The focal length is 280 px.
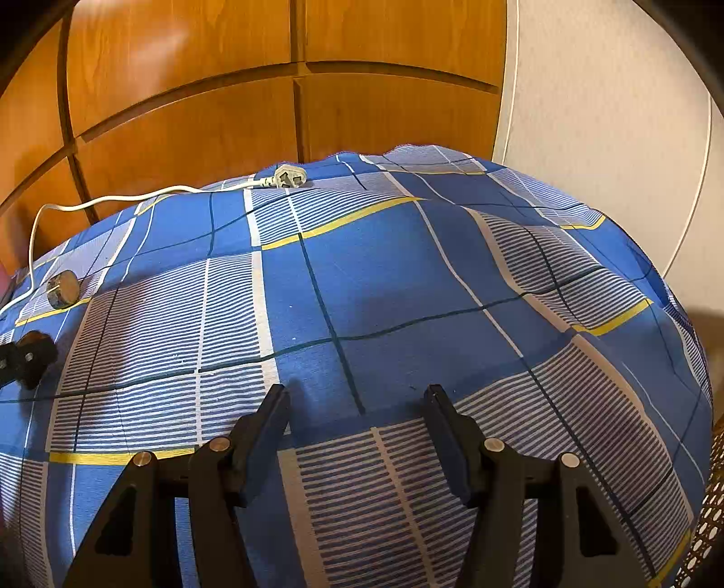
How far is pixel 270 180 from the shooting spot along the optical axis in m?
0.270

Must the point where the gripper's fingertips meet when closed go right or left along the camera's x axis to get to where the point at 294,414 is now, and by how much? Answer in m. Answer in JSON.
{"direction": "left", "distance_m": 0.027}

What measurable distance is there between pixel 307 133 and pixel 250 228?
230 mm

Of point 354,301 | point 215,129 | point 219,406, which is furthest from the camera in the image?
point 215,129

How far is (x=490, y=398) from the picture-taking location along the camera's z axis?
0.383ft

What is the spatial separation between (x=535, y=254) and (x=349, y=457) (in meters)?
0.187

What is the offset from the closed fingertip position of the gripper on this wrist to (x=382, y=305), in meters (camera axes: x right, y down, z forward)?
(0.014, -0.043, 0.030)

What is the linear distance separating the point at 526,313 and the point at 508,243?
0.059 m

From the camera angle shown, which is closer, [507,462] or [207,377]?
[507,462]

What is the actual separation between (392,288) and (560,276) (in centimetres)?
13.3

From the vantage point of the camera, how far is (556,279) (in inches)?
6.63

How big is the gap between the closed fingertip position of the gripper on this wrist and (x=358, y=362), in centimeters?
1.5

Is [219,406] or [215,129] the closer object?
[219,406]

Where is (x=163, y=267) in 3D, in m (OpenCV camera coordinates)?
(-0.159, -0.040, 0.188)

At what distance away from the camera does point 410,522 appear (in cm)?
7.9

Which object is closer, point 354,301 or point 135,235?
point 354,301

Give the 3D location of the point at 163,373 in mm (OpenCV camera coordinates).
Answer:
(-104, 31, 122)

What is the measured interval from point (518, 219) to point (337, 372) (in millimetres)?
260

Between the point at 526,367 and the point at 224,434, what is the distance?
0.500 ft

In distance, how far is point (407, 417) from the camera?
11.2 centimetres

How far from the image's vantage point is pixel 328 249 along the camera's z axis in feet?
0.643

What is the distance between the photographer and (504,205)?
273 millimetres

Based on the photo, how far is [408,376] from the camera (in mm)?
126

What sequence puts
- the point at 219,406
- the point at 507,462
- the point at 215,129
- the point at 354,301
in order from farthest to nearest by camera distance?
the point at 215,129 → the point at 354,301 → the point at 219,406 → the point at 507,462

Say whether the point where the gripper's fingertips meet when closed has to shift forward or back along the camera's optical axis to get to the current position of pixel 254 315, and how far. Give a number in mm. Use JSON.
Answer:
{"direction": "forward", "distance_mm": 24}

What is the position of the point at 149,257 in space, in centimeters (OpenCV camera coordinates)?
(-19.1, -5.4, 20.1)

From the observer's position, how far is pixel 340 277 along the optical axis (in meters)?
0.177
